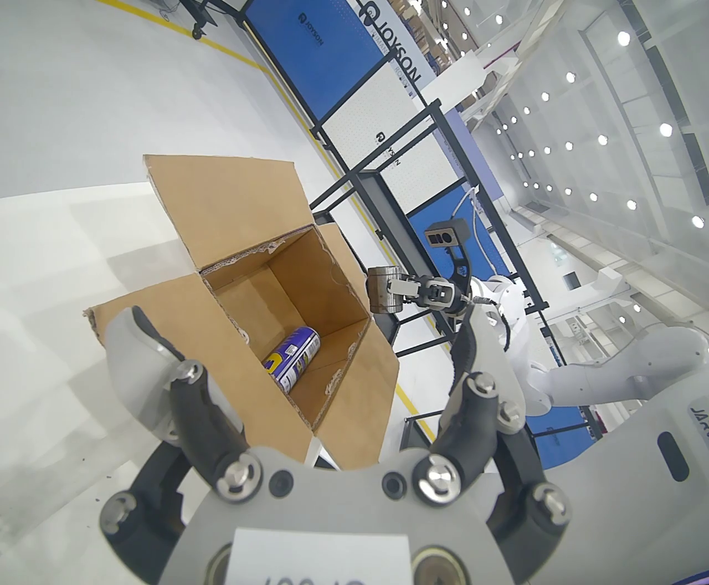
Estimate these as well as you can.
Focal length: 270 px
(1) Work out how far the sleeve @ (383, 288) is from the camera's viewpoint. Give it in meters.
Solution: 0.46
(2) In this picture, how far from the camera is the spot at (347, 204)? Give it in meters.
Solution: 2.97
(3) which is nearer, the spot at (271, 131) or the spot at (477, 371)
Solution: spot at (477, 371)
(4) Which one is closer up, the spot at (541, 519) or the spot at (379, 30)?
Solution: spot at (541, 519)
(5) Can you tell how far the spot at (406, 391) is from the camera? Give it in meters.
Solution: 2.23
